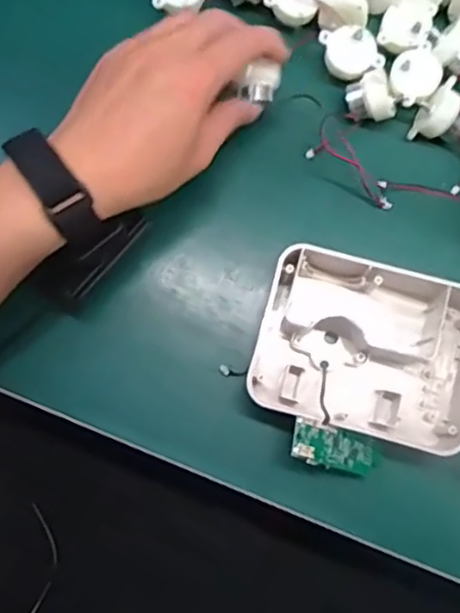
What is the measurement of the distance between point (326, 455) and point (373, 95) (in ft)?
0.75

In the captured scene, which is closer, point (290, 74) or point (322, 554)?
point (290, 74)

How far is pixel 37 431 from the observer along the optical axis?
49.0cm

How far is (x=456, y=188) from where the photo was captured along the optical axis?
427 millimetres

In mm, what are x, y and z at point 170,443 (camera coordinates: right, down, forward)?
(-37, 86, 405)

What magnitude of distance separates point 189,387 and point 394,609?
22.9 cm

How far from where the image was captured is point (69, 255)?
1.203 feet

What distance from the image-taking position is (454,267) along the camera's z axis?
0.43 metres

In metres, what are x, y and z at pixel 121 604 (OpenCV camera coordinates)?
(-0.080, 0.218, 0.477)

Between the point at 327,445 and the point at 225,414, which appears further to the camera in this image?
the point at 225,414

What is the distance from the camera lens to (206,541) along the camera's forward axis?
49.6 centimetres

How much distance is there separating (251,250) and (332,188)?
0.07m

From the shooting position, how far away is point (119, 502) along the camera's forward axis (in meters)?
0.48

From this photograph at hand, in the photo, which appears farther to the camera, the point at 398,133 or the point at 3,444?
the point at 3,444

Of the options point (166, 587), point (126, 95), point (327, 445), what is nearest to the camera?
point (126, 95)

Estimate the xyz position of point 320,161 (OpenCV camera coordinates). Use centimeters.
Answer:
(6.2, -9.8, 43.5)

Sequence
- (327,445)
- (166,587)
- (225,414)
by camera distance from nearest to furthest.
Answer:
1. (327,445)
2. (225,414)
3. (166,587)

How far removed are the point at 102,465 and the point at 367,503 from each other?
0.19m

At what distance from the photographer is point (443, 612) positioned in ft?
1.50

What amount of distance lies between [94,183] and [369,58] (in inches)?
8.15

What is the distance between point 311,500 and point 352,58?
28.6 centimetres

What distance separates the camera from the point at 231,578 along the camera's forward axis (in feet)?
1.62

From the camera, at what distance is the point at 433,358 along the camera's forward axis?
406 millimetres
